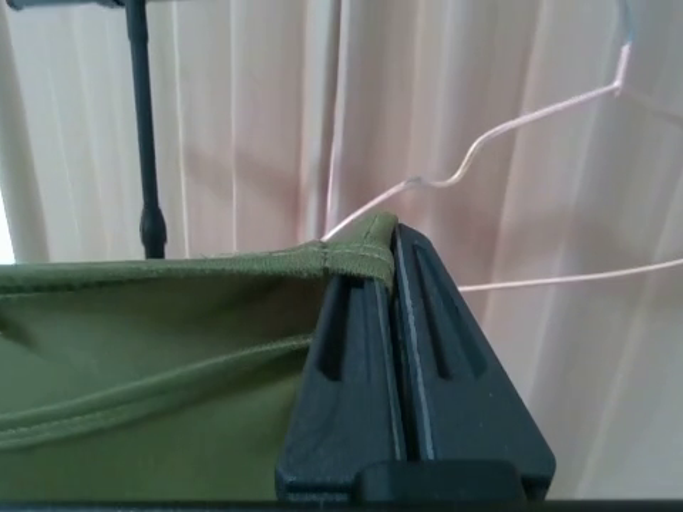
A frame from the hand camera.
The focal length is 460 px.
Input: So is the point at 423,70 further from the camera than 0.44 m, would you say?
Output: yep
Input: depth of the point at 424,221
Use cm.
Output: approx. 69.5 cm
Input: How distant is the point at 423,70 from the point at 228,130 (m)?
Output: approx. 0.377 m
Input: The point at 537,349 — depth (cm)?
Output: approx. 66.7 cm
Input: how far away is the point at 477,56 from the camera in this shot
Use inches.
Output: approx. 22.9 in
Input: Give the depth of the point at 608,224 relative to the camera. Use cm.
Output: approx. 56.8 cm
